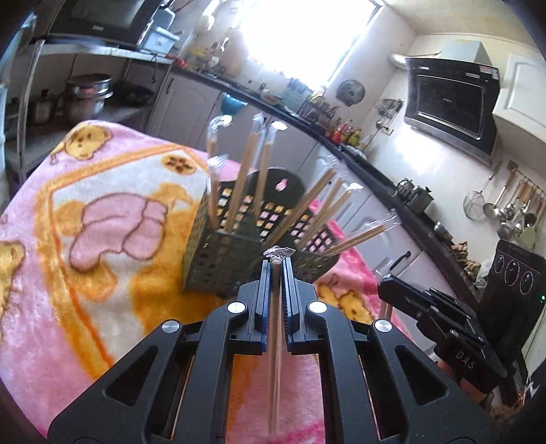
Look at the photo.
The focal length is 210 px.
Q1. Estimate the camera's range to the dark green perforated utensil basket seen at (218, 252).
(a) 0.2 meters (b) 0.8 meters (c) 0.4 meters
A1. (a) 0.2 meters

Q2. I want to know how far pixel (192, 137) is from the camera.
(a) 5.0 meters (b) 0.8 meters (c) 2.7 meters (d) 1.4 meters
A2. (d) 1.4 meters

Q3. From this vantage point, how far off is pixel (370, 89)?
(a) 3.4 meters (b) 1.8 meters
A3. (b) 1.8 meters

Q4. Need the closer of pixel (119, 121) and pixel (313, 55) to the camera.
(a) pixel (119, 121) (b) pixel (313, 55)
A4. (a) pixel (119, 121)

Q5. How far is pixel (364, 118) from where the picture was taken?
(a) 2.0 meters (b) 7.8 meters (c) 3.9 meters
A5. (a) 2.0 meters

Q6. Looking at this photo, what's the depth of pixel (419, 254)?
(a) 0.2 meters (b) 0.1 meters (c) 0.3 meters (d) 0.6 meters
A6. (d) 0.6 meters

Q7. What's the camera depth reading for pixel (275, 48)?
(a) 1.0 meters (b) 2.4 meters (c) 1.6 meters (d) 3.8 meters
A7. (c) 1.6 meters

